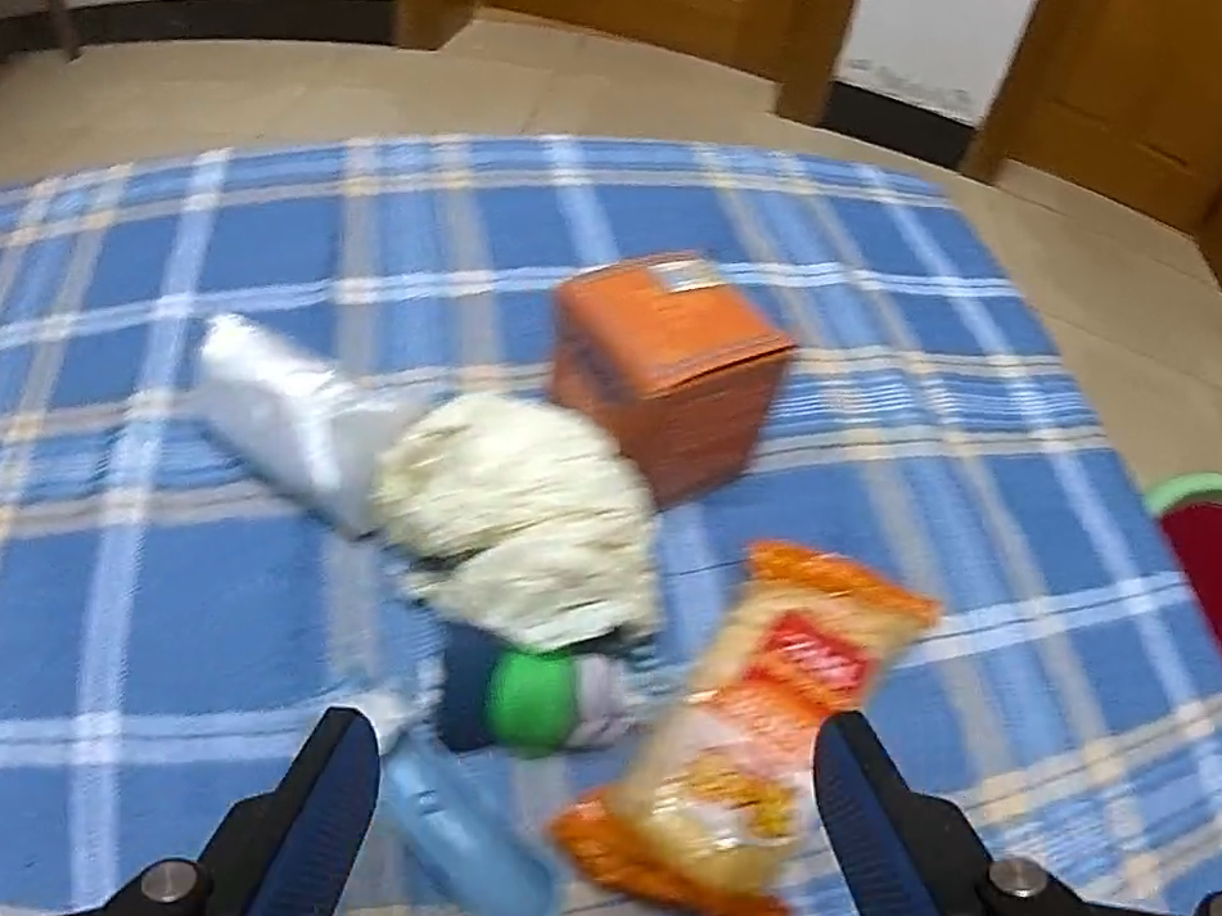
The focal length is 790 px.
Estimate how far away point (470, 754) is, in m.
0.169
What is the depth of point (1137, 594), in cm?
21.9
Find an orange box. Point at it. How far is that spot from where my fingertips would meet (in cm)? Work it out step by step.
Where the fingertips would meet: pixel (603, 723), depth ≈ 13.1 cm
Orange box: pixel (667, 353), depth ≈ 17.6 cm
Forward = object depth − fingertip depth = 17.6 − 13.1 = 4.5 cm
Right of the fingertips ≈ 1.4 cm
Down from the fingertips ≈ -7.2 cm
Total distance = √(forward² + right² + down²) = √(4.5² + 1.4² + (-7.2)²) = 8.6 cm
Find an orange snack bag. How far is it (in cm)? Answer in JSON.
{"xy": [703, 824], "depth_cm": 14.6}
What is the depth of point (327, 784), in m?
0.096
